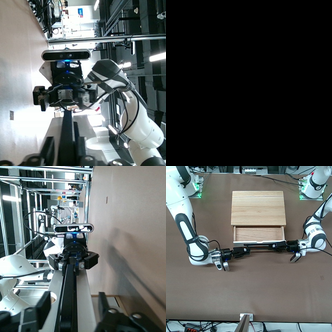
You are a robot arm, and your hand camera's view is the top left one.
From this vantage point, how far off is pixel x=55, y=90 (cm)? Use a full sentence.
The camera sees pixel x=55, y=90 at a depth of 37.5 cm.
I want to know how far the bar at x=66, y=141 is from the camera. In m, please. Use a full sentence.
The distance from the camera to the bar at x=66, y=141 is 0.140 m.
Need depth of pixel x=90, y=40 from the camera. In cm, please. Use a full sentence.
The range from the camera to pixel x=90, y=40 is 144.9 cm.
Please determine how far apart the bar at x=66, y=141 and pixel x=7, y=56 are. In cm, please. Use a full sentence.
From the bar at x=66, y=141 to pixel x=7, y=56 it is 36.4 cm.
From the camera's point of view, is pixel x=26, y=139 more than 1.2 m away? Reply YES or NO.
NO
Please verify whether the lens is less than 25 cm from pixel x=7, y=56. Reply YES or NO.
NO
